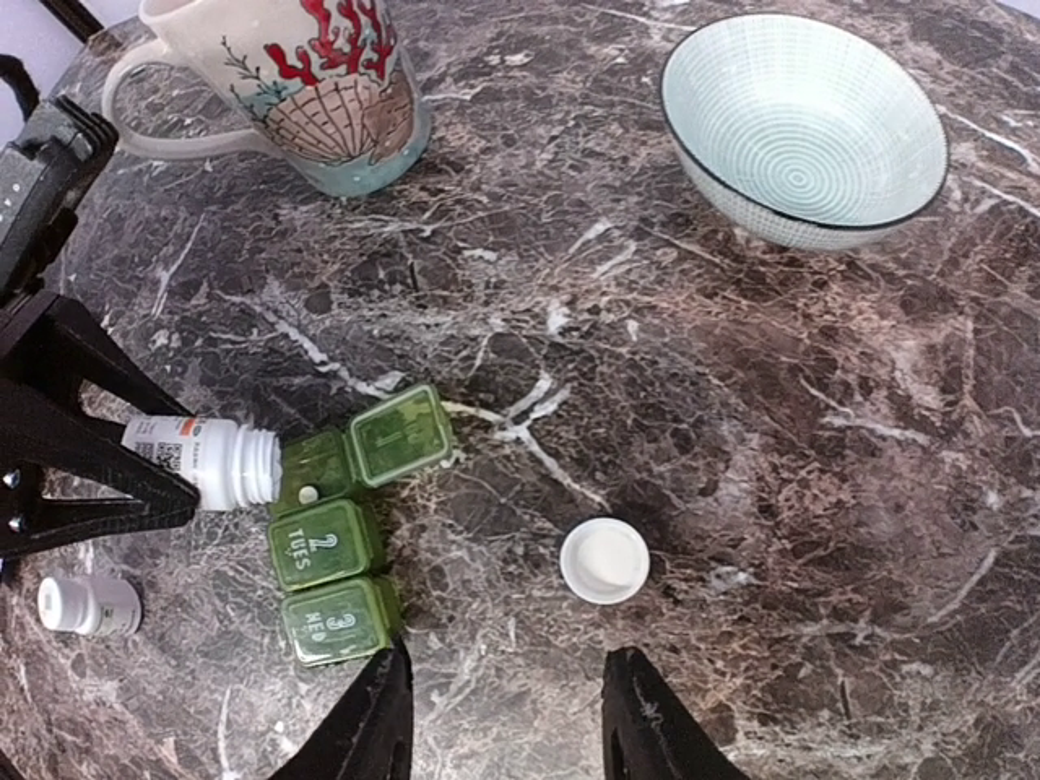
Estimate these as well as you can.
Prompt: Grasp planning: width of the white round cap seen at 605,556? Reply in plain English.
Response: About 3.0 cm, judging by the image.

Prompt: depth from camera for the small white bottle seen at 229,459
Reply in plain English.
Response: 16.9 cm.

